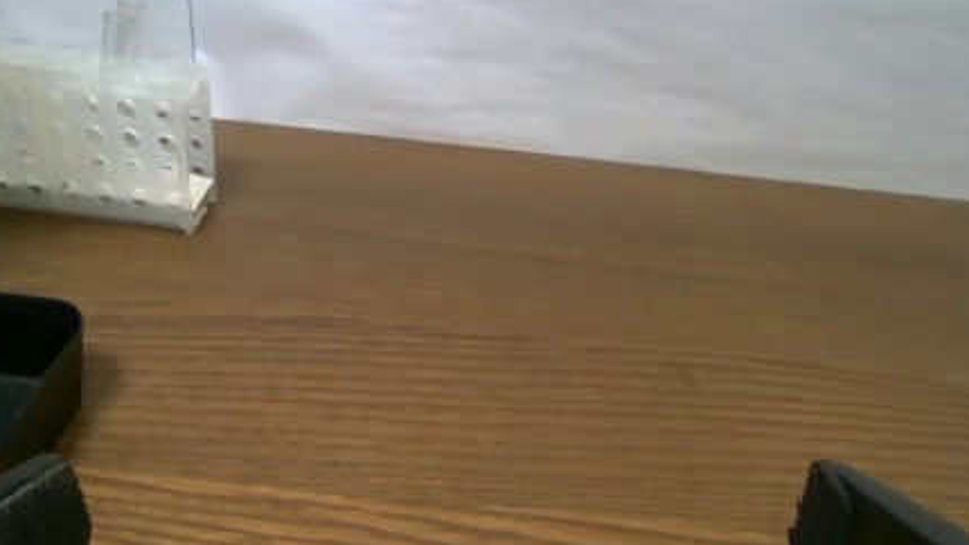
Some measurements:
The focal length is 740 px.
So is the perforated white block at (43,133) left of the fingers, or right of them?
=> Left, I think.
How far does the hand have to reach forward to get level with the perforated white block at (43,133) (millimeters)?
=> Roughly 357mm.
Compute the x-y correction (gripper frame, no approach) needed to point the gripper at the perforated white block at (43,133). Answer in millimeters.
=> Shift 247mm to the left and 61mm down.
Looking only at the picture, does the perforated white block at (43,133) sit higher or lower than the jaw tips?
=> In the picture, the perforated white block at (43,133) appears higher than the jaw tips.
